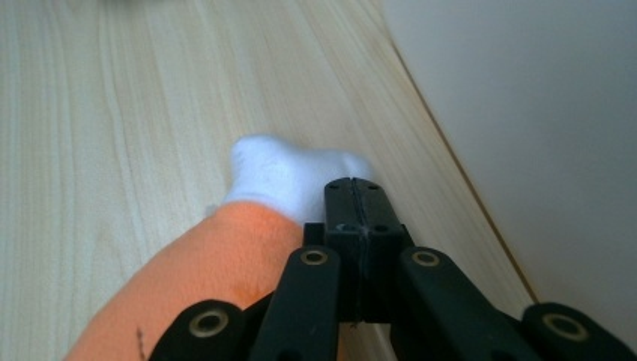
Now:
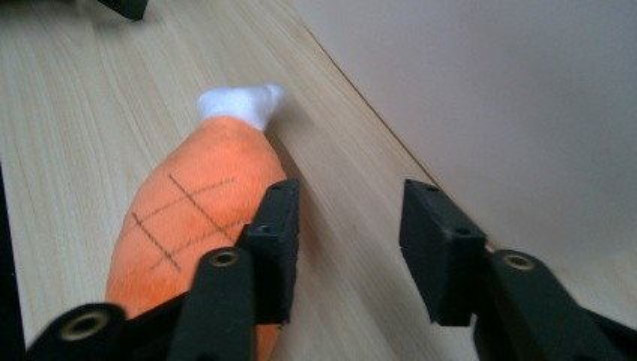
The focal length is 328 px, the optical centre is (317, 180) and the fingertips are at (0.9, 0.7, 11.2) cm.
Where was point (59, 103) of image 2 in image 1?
[30, 95]
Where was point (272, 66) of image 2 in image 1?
[332, 93]
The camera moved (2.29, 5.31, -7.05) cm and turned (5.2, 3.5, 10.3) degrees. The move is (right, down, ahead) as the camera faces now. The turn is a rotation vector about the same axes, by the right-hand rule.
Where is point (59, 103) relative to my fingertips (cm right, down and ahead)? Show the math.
In image 1: (30, 95)
Lens distortion: small
Corrected for the turn = (30, 95) rotated by (-5.2, -3.5, -10.3) degrees = (-12, 178)
Shift in y = 178 - 103 = 75 px
Pixels from centre = 178 - 180 = -2 px
Depth = (focal length · move down - pixels from centre · move ahead) / shift = (328 · 5.31 - (-2) · (-7.05)) / 75 = (1741.68 - 14.1) / 75 = 1727.58 / 75 = 23.0 cm
Right of the camera ≈ -18.3 cm
Down from the camera ≈ -5.5 cm
Offset = (right, down, depth) - fingertips = (-18.3, -5.5, 23.0) - (0.9, 0.7, 11.2) = (-19.2, -6.2, 11.8) cm
Would the fingertips close on that exact spot? no
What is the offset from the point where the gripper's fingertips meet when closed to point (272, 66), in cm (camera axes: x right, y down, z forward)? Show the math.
In image 1: (332, 93)
Lens distortion: small
Corrected for the turn = (332, 93) rotated by (-5.2, -3.5, -10.3) degrees = (299, 125)
Shift in y = 125 - 66 = 59 px
Pixels from centre = 125 - 180 = -55 px
Depth = (focal length · move down - pixels from centre · move ahead) / shift = (328 · 5.31 - (-55) · (-7.05)) / 59 = (1741.68 - 387.75) / 59 = 1353.93 / 59 = 22.9 cm
Right of the camera = (x - centre x) · depth / focal length = (272 - 317) · 22.9 / 328 = -3.1 cm
Down from the camera = (y - centre y) · depth / focal length = (66 - 180) · 22.9 / 328 = -8.0 cm
Offset = (right, down, depth) - fingertips = (-3.1, -8.0, 22.9) - (0.9, 0.7, 11.2) = (-4.0, -8.7, 11.7) cm
Would the fingertips close on that exact spot? no
